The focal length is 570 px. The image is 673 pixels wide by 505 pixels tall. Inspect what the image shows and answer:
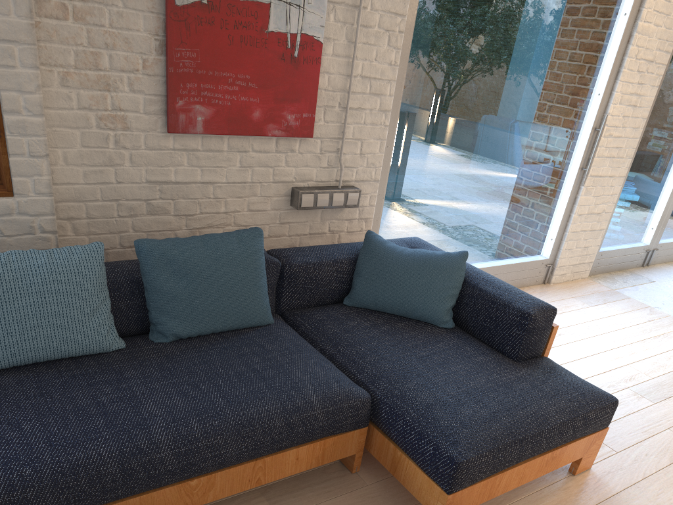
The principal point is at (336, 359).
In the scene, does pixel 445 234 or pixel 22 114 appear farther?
pixel 445 234

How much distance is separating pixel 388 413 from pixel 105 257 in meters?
1.50

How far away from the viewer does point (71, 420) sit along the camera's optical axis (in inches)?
70.8

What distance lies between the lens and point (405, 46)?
9.89 feet

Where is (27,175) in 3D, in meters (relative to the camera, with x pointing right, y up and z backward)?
(-1.16, 0.69, -2.15)

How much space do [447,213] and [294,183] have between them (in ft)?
4.30

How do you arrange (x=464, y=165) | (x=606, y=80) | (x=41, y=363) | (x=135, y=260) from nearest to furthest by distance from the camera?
(x=41, y=363), (x=135, y=260), (x=464, y=165), (x=606, y=80)

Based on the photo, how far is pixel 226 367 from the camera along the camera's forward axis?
218cm

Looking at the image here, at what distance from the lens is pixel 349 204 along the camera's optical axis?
10.4ft

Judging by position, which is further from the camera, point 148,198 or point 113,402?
point 148,198

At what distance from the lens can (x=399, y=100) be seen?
3.15m

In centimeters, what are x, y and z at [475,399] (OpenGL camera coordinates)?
(54, -16, -224)

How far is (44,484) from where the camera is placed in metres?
1.61

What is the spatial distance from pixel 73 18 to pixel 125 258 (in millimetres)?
972

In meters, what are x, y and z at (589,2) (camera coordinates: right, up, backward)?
(1.63, 2.29, -3.68)

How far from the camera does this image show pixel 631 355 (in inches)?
150

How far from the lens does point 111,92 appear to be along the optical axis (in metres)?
2.33

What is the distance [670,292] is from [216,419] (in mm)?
4649

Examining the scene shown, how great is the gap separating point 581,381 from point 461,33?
82.8 inches

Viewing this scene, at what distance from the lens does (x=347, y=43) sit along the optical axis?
9.16 feet

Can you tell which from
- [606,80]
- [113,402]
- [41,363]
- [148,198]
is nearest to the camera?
[113,402]

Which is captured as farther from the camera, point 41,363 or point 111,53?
point 111,53

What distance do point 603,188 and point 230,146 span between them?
128 inches
